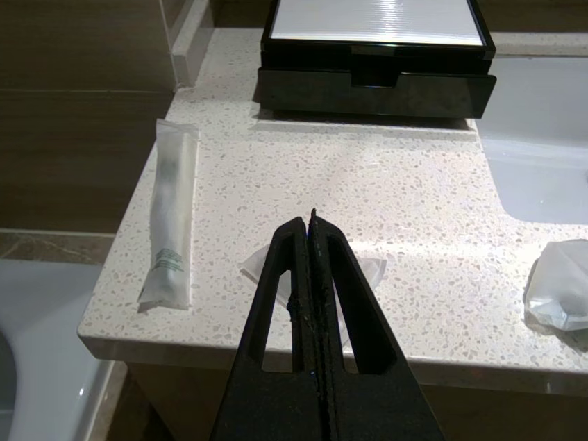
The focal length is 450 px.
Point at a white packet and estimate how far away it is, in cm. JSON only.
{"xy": [166, 285], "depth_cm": 31.4}
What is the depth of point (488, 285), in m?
0.321
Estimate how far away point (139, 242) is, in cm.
35.8
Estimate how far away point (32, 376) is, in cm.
53.5
